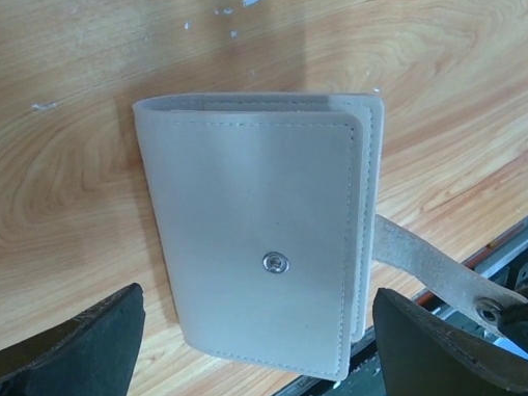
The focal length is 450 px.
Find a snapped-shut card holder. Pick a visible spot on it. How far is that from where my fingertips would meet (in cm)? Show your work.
Where the fingertips would meet: pixel (258, 296), depth ≈ 14.9 cm
Snapped-shut card holder: pixel (261, 160), depth ≈ 13.6 cm
Forward = object depth − fingertip depth = 13.6 − 14.9 = -1.3 cm
Right of the fingertips ≈ 0.1 cm
Down from the fingertips ≈ -4.3 cm
Distance = √(forward² + right² + down²) = √((-1.3)² + 0.1² + (-4.3)²) = 4.5 cm
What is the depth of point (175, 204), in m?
0.155
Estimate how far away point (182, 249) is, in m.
0.165
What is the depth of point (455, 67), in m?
0.234
